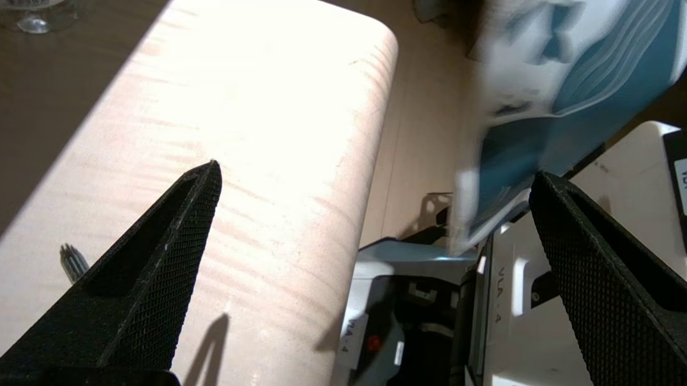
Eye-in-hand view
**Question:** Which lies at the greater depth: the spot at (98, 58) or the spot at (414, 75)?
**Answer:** the spot at (414, 75)

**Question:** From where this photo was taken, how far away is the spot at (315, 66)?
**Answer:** 14.2 inches

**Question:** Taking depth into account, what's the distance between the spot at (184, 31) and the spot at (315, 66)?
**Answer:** 4.5 inches

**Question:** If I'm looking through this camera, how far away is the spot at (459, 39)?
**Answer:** 64.2 inches

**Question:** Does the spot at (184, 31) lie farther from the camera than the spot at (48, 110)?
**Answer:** yes

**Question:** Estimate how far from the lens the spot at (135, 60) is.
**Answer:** 12.7 inches

